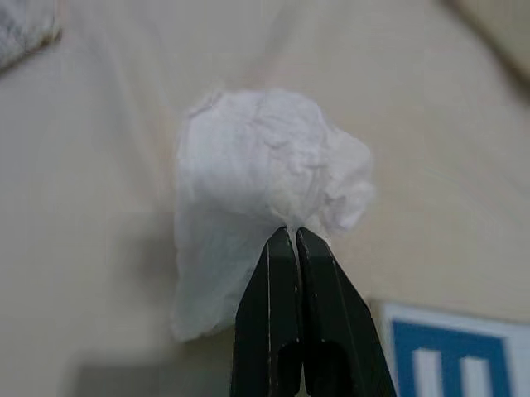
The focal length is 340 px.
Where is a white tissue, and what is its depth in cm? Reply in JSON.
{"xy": [263, 165], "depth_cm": 11.1}
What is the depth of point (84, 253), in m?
0.119
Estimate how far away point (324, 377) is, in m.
0.067
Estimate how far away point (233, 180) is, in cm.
11.1
